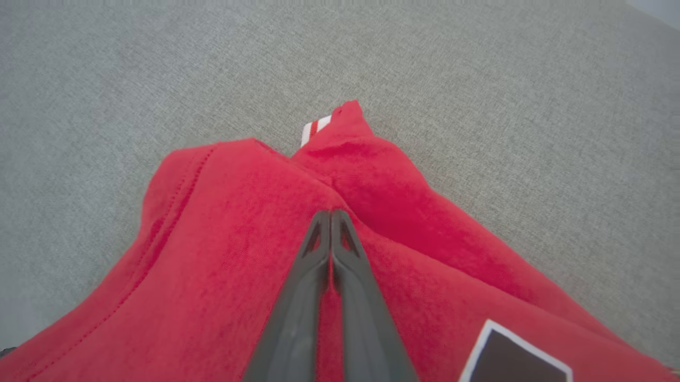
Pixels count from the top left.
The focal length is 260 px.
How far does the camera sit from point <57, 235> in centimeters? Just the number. 15.5
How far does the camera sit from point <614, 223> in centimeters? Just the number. 12.6
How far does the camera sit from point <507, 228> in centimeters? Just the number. 12.8
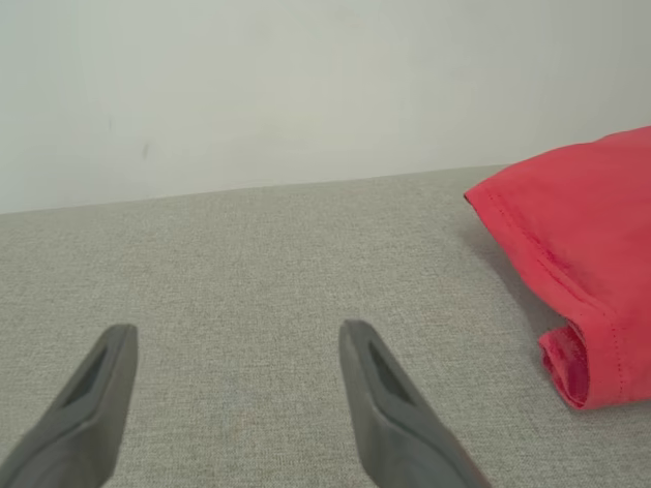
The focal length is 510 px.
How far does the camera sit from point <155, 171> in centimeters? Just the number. 60.0
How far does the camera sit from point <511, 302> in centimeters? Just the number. 28.7
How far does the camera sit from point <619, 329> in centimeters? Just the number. 21.4
